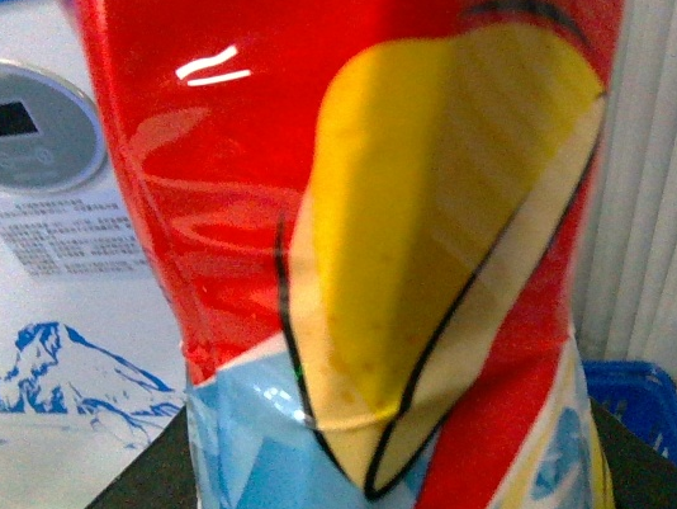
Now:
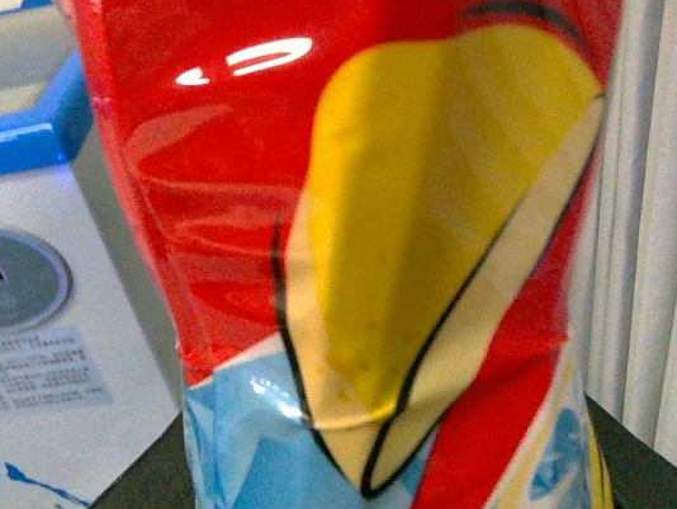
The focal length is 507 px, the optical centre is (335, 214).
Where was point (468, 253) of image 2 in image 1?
moved
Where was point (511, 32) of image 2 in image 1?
moved
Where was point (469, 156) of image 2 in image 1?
moved
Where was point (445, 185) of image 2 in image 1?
moved
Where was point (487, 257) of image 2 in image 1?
moved
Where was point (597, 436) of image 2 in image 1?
on the gripper
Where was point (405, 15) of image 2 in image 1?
moved
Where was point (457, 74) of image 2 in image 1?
moved
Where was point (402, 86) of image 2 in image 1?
moved
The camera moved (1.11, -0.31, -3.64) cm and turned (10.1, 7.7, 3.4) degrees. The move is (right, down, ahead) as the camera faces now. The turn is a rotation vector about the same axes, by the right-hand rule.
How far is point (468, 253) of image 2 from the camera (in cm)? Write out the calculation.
In image 1: it moved, so can't triangulate
Depth ≈ 7.6 cm
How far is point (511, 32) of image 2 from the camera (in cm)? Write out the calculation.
In image 1: it moved, so can't triangulate
Depth ≈ 7.3 cm
